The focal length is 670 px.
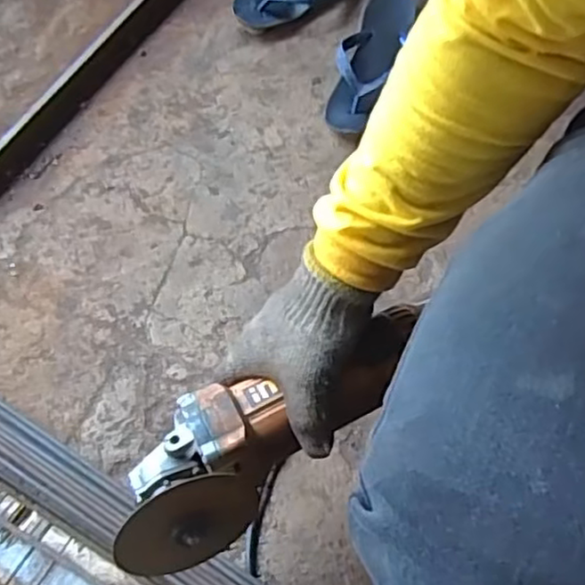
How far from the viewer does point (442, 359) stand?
0.23 meters

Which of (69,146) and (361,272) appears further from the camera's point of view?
(69,146)

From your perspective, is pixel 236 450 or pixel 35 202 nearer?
pixel 236 450

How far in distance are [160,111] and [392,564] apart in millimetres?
697

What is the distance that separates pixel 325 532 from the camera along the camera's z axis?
57.5 cm

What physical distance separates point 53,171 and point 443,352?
64.0cm

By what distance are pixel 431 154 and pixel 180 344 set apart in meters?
0.35

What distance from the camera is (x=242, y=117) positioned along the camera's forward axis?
31.41 inches

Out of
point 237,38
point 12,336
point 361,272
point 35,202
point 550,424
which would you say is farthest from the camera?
point 237,38

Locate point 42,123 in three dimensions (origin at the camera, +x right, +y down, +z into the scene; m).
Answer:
(-0.296, -0.200, 0.777)

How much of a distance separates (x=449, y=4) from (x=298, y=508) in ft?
1.37

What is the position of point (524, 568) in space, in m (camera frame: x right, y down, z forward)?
(0.056, 0.067, 0.164)

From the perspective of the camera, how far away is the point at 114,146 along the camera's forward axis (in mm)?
776

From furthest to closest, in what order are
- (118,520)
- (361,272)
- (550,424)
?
1. (118,520)
2. (361,272)
3. (550,424)

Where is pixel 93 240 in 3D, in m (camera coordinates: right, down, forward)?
(-0.217, -0.056, 0.717)

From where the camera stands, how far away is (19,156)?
0.76 metres

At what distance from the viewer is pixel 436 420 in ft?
0.67

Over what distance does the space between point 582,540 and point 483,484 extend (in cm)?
2.7

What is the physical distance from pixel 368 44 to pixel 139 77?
0.936ft

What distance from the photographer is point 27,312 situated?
0.68 metres

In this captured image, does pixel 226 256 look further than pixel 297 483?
Yes

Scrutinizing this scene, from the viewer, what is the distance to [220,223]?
0.72 meters

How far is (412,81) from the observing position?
381mm
